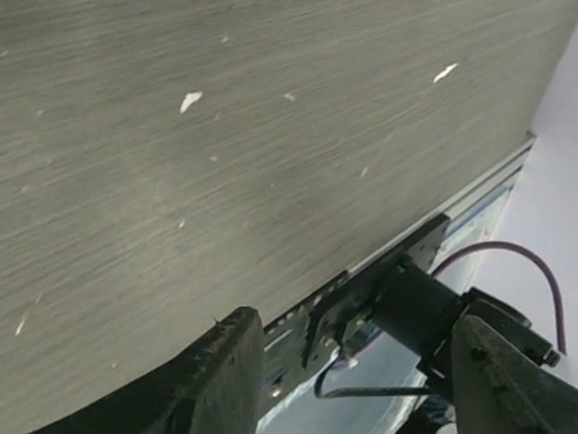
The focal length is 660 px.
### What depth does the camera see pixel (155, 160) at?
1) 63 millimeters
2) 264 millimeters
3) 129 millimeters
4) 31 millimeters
2

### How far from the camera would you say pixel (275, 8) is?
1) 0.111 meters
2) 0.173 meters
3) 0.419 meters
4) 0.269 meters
4

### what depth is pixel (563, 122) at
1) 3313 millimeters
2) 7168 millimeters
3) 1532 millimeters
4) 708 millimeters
4

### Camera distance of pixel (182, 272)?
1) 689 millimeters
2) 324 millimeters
2

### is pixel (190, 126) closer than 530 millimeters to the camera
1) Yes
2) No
1

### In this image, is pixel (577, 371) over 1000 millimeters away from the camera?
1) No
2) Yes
1

